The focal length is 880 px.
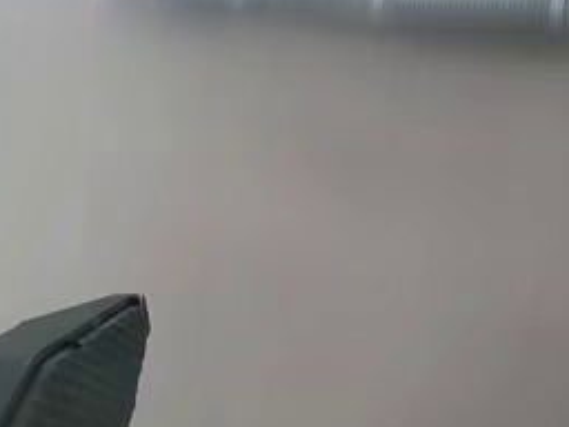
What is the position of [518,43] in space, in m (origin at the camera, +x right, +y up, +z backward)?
(0.044, 0.032, -0.163)

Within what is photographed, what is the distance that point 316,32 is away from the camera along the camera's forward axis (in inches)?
7.00

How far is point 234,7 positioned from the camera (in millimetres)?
189

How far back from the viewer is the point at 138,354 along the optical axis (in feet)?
0.322

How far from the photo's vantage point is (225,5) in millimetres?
191

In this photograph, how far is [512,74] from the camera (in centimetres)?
15.7

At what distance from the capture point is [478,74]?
0.524ft

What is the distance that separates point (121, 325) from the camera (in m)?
0.093

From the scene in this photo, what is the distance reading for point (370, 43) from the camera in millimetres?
172

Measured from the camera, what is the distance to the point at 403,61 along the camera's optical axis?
16.6 centimetres

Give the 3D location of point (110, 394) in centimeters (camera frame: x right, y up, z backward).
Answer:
(-1.7, -1.8, -9.0)

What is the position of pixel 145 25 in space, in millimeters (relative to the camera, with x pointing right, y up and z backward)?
(-29, 40, -194)
